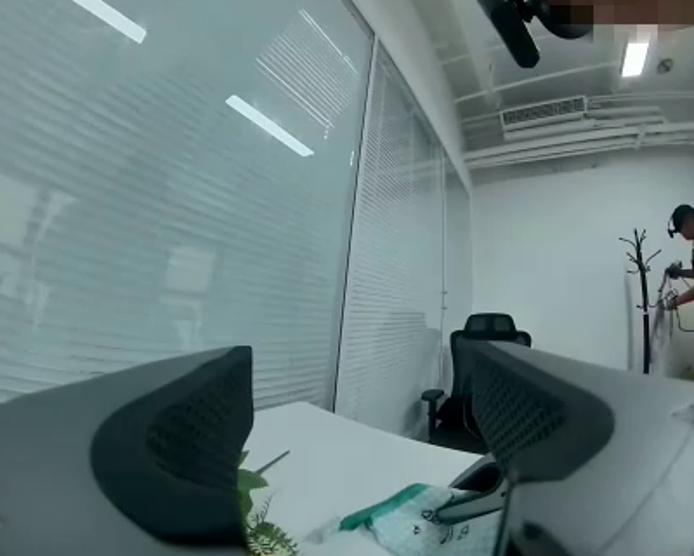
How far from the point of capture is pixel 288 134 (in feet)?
2.063

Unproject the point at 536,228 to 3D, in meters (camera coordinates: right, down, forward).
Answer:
(2.055, -0.459, 2.392)

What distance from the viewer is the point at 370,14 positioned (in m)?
0.903

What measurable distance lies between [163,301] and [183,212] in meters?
0.164

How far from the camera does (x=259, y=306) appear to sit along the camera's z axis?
0.605 meters

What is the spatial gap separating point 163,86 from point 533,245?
310.0cm

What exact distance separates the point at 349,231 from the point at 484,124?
2789mm

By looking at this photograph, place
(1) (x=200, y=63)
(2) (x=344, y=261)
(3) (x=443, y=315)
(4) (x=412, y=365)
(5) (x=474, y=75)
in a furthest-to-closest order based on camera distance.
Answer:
1. (5) (x=474, y=75)
2. (3) (x=443, y=315)
3. (4) (x=412, y=365)
4. (2) (x=344, y=261)
5. (1) (x=200, y=63)

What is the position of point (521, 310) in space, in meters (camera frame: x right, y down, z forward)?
(1.759, 0.394, 2.394)

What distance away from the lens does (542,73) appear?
1.706 meters

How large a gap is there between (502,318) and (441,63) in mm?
2395

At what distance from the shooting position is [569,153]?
6.588ft

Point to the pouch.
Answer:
[432, 527]

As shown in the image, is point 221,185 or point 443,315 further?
point 443,315

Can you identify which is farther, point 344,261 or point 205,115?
point 344,261

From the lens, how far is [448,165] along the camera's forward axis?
6.427 ft

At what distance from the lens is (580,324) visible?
207.5 centimetres

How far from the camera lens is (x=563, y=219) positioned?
2.245 metres
